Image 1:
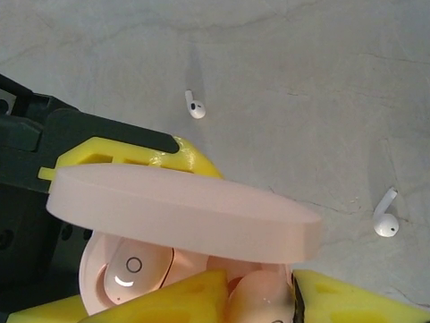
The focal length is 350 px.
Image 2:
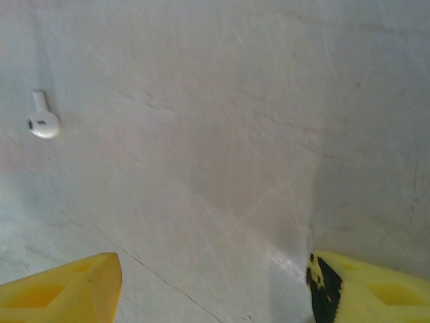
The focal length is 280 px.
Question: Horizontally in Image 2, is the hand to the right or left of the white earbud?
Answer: right

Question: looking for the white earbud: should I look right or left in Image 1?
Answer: right

